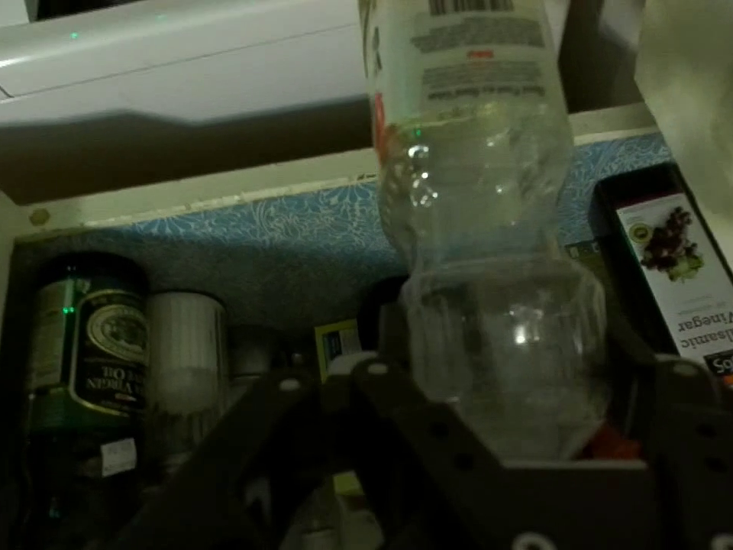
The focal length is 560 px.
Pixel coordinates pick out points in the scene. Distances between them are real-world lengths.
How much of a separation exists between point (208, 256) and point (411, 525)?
323mm

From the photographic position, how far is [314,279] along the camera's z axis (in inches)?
17.25

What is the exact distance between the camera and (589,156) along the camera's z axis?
13.87 inches

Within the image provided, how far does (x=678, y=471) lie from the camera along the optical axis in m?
0.083

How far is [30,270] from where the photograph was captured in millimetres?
355

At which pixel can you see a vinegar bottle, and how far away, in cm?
(688,268), 33.2 cm

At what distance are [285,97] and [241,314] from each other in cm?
18.1

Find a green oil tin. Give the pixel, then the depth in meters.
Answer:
[90, 336], 0.329 meters

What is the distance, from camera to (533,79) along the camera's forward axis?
15.1cm

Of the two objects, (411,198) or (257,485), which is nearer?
(257,485)

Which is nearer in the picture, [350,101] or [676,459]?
[676,459]

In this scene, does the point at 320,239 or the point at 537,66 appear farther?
the point at 320,239

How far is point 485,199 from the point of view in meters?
0.152

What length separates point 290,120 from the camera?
41.9 centimetres

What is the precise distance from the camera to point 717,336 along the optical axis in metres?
0.311

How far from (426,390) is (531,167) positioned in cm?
6.7

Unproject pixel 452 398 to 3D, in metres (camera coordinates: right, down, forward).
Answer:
(0.021, 0.031, 0.139)

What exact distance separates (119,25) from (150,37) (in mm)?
19

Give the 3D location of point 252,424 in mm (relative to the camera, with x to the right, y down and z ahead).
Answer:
(-21, 28, 104)
